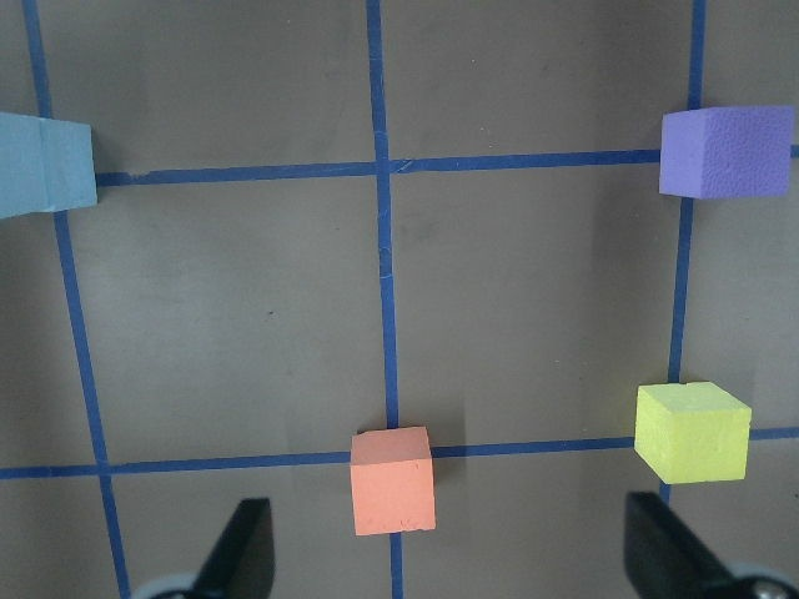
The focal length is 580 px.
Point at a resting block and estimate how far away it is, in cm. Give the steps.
Position in the image: (719, 152)
Opposite edges: (726, 107), (726, 197)
Size in the image = 197 - 107 = 90 px
Real size ≈ 5.9 cm
Depth = focal length * real size / size in the image = 580 * 5.9 / 90 = 38.0 cm
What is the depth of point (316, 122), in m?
0.431
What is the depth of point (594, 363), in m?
0.480
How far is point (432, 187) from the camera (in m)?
0.444
